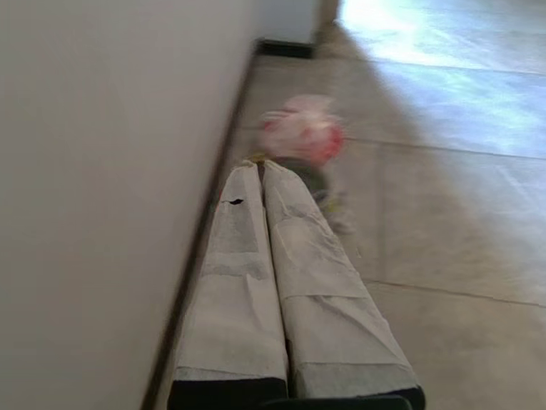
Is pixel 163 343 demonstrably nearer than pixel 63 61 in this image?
No

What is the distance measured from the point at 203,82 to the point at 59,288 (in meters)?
0.53

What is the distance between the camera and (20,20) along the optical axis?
300 millimetres

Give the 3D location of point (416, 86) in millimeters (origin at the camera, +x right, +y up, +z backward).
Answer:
(396, 333, -1358)

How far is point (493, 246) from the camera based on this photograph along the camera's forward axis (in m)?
0.99

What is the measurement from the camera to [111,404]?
0.57 m

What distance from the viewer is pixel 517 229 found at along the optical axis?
102.1 centimetres

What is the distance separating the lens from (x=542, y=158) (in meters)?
1.17

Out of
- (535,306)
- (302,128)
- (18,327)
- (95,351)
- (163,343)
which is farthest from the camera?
(302,128)

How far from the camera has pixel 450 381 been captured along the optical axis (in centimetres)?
79.8

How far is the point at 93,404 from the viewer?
1.678 feet

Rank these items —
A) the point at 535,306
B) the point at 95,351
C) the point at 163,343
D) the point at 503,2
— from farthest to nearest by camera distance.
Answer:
the point at 503,2 > the point at 535,306 > the point at 163,343 > the point at 95,351

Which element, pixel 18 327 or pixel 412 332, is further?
pixel 412 332

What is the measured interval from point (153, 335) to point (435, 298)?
51.7 centimetres

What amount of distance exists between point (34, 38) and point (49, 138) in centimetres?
7.6

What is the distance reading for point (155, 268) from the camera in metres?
0.69

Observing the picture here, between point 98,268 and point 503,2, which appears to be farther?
point 503,2

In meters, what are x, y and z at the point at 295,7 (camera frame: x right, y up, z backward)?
(0.060, 0.563, -1.343)

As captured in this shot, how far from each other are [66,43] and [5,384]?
10.68 inches

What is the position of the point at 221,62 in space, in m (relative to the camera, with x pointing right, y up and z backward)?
(-0.109, 0.298, -0.970)

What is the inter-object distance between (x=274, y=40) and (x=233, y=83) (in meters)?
0.37

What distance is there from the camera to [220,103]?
1.03m

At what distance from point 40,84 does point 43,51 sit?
25mm
